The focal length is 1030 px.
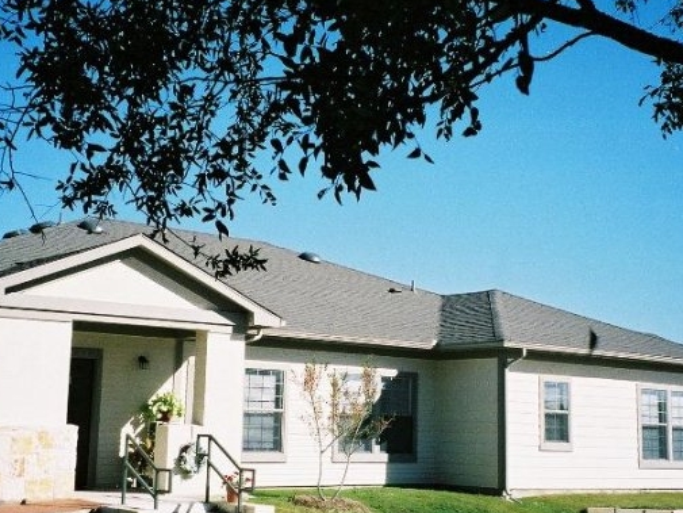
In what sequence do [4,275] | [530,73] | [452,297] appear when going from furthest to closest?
1. [452,297]
2. [4,275]
3. [530,73]

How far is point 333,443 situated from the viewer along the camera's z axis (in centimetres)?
2151

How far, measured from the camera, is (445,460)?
909 inches

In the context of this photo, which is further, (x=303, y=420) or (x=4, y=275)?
(x=303, y=420)

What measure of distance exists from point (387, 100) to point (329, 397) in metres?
15.2

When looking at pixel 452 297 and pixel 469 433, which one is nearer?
pixel 469 433

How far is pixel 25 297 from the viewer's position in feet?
53.7

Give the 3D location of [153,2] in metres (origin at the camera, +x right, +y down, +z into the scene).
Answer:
(-1.50, -2.03, 8.20)

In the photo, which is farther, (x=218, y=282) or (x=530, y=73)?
(x=218, y=282)

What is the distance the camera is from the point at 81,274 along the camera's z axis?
1718 cm

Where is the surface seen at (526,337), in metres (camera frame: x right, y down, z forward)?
(4.09, 1.79, 22.68)

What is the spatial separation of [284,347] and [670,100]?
12.3m

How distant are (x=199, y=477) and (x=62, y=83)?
10.9 metres

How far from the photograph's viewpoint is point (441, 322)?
2506 cm

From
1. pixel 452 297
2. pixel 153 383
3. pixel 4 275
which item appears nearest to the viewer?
pixel 4 275

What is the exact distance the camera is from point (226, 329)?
1856 cm

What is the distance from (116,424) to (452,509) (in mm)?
6392

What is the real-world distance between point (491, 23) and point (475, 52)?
0.41m

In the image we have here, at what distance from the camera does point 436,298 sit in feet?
90.9

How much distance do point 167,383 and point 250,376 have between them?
189 cm

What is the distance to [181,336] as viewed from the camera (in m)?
19.7

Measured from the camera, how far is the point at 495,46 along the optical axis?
23.3ft

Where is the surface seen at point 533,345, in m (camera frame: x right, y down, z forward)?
(4.17, 1.94, 22.31)
